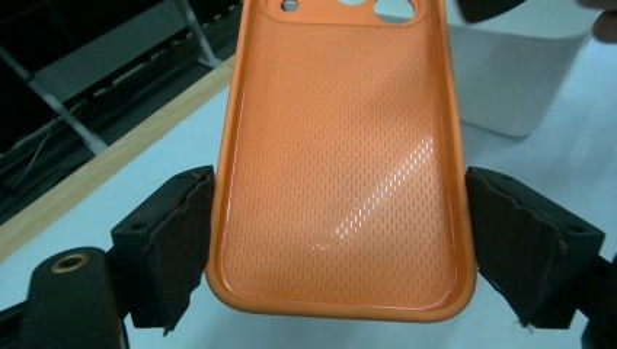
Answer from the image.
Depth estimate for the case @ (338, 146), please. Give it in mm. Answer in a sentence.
From the lens, the case @ (338, 146) is about 100 mm away.
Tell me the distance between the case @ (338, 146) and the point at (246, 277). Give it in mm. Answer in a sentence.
The case @ (338, 146) and the point at (246, 277) are 48 mm apart.
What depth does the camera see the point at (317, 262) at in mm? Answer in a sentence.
The point at (317, 262) has a depth from the camera of 89 mm.
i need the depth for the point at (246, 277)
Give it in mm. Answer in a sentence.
As far as I can tell, the point at (246, 277) is 88 mm from the camera.
